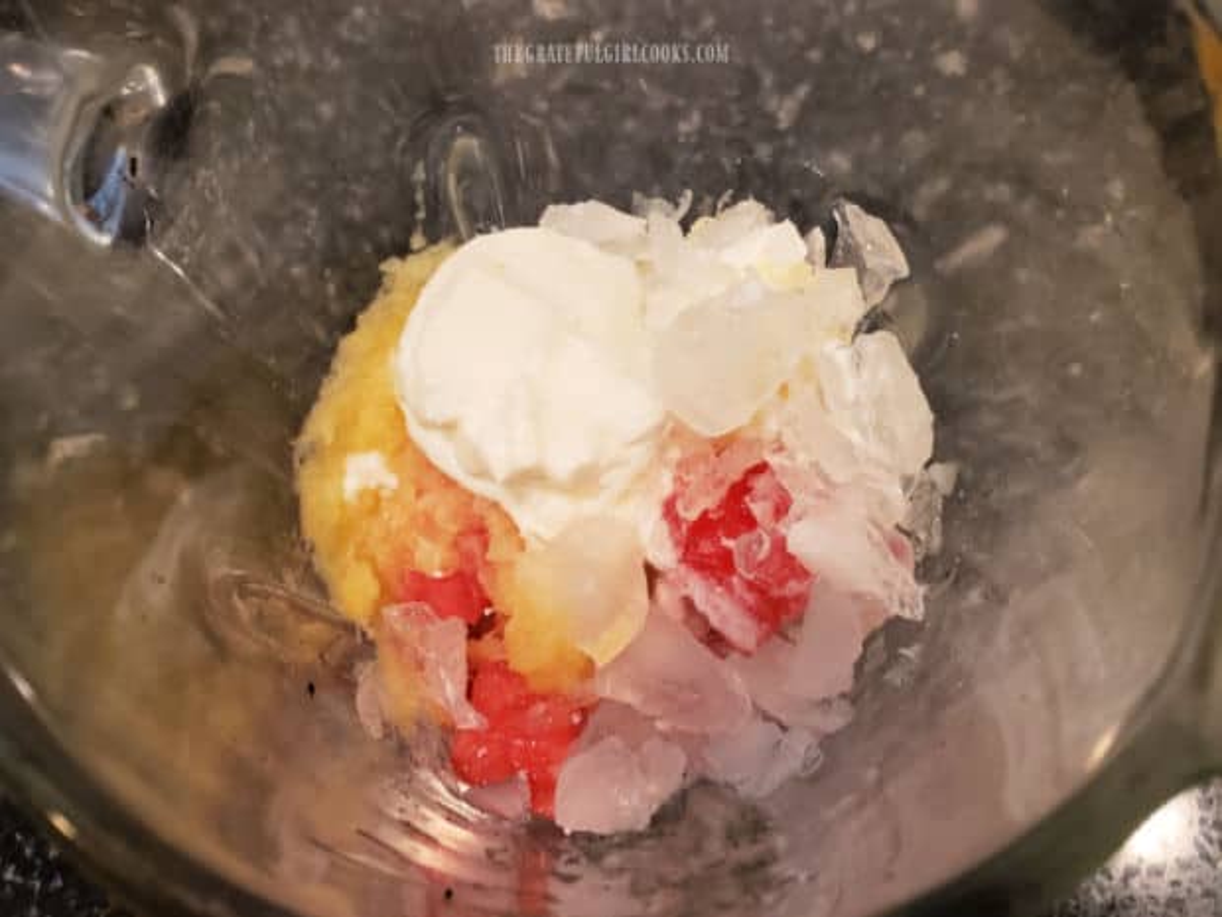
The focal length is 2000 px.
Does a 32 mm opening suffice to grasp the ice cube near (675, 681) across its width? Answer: yep
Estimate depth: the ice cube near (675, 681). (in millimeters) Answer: I'd say 279 mm.
